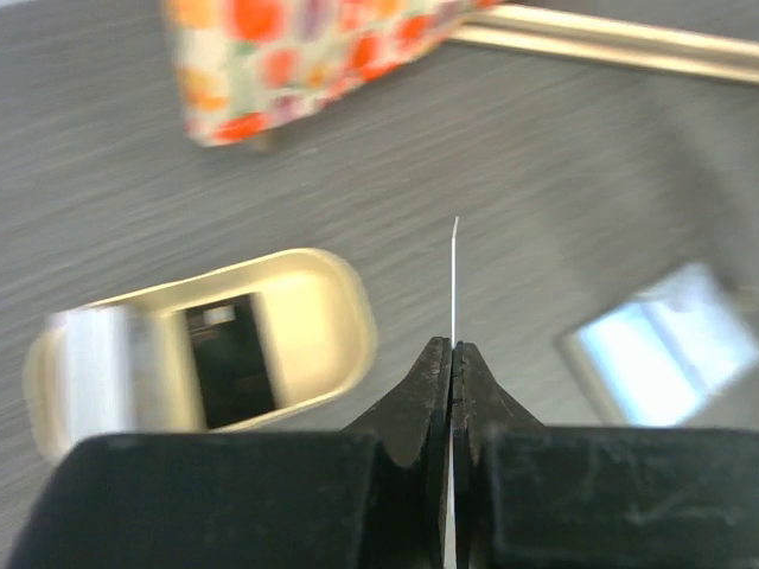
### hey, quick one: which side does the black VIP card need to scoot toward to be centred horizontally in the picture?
Right.

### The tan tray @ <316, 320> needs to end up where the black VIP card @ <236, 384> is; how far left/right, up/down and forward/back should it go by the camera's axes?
1.9 inches left, 1.6 inches down and 1.0 inches back.

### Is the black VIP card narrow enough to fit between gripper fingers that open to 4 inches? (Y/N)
Y.

